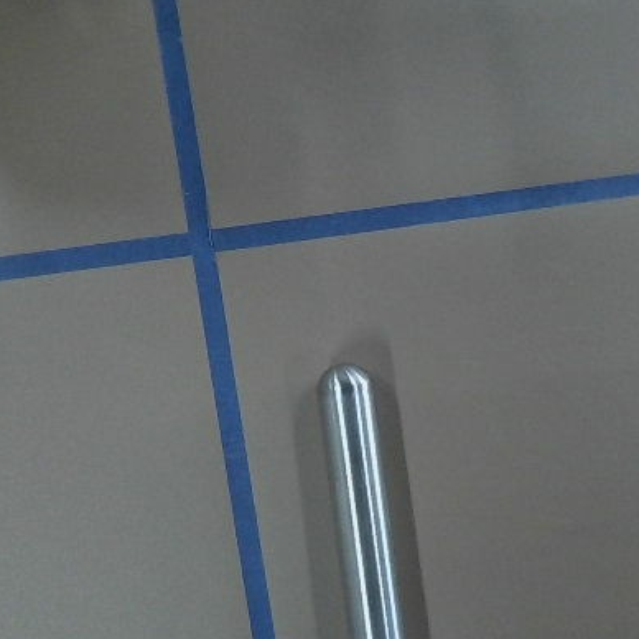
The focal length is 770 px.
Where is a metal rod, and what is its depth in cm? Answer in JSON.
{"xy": [348, 412], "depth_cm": 32.7}
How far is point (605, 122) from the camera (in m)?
0.338
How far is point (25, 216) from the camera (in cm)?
31.7
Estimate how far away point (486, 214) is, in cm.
33.6
